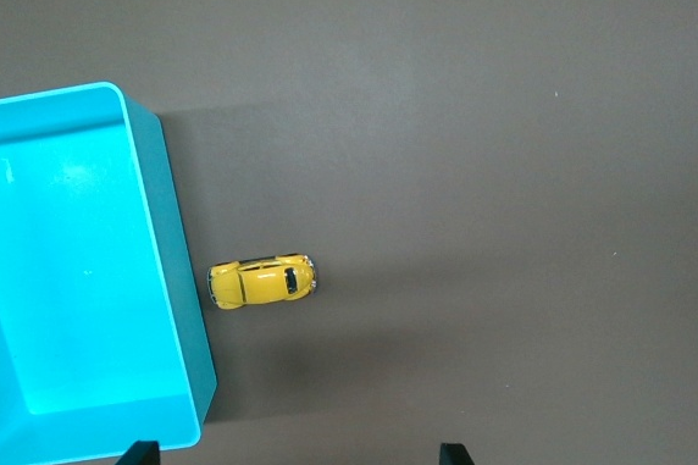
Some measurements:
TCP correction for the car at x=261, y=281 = 2 inches left, then 1 inch up.
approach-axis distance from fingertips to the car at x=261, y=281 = 12 inches.
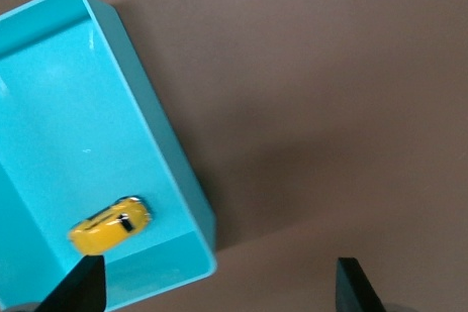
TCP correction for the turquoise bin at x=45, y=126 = 9 inches left, then 1 inch up.
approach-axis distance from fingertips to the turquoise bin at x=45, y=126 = 12 inches.
